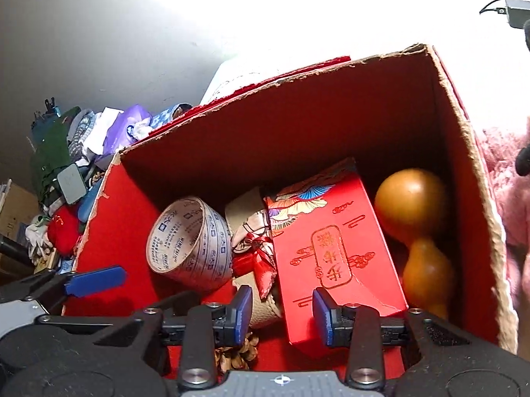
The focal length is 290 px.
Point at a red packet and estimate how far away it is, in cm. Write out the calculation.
Location: (332, 257)
Edge pixels: (279, 276), (384, 240)
Span in the image = sqrt((384 - 279)**2 + (276 - 240)**2) = 111 px
Actual span ~ 8.0 cm
Depth = focal length * actual span / span in the image = 290 * 8.0 / 111 = 20.9 cm
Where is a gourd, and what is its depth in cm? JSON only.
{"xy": [419, 233], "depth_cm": 18.0}
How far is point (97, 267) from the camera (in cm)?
22.8
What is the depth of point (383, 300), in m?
0.167
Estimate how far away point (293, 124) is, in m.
0.209
